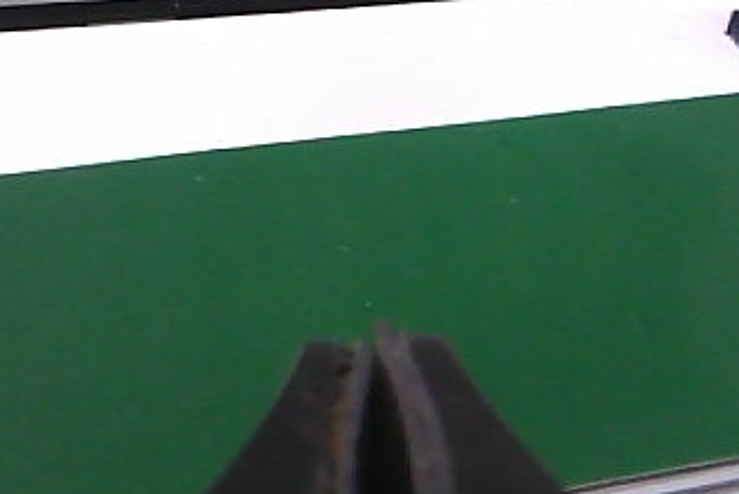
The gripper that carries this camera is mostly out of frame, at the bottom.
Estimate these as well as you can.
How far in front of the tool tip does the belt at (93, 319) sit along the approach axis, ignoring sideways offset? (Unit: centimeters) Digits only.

19.9

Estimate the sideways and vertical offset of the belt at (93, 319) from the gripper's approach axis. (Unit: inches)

3.1 left, 3.5 down

